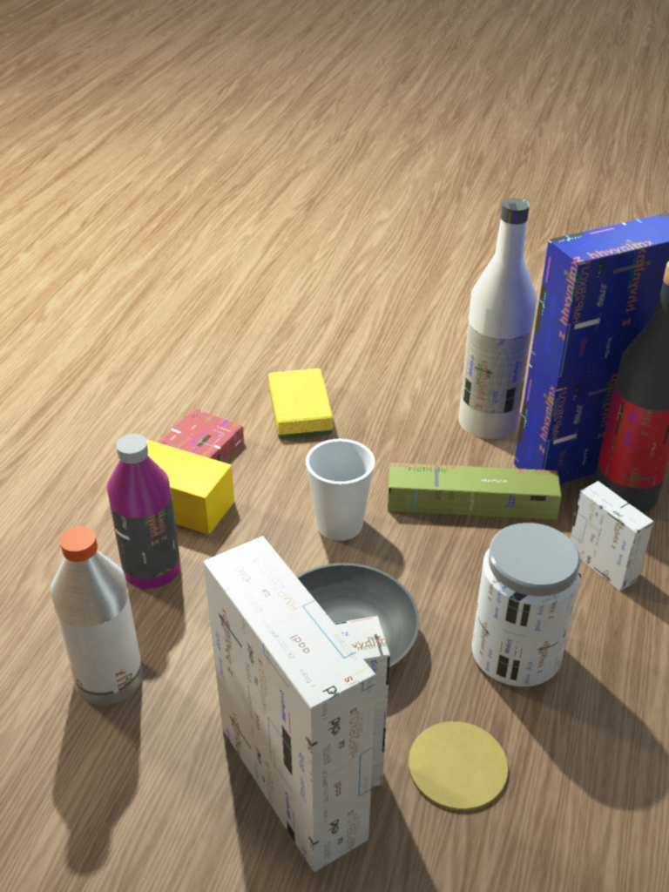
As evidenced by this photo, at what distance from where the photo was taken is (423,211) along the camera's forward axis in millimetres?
1744

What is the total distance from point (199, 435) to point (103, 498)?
0.457 feet

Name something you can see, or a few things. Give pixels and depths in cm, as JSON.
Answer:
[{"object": "cup", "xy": [340, 497], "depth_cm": 107.0}]

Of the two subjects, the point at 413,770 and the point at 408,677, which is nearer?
the point at 413,770

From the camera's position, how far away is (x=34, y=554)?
1.105 m

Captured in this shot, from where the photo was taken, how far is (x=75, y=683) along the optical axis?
952 mm

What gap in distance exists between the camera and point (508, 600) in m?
0.897

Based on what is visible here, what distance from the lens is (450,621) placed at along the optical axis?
1033mm

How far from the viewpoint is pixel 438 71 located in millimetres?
2278

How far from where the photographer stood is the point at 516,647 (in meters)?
0.929

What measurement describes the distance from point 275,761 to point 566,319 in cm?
53.2

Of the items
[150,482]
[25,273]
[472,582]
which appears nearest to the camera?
[150,482]

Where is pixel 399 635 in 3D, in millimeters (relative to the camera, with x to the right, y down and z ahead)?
(65, 189, 1002)

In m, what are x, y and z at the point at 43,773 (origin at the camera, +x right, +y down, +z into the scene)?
(-0.260, 0.292, 0.896)

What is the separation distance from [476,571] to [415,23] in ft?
6.233

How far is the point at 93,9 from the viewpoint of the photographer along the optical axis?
263.2cm

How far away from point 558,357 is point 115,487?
481mm

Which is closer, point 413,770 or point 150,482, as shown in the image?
point 413,770
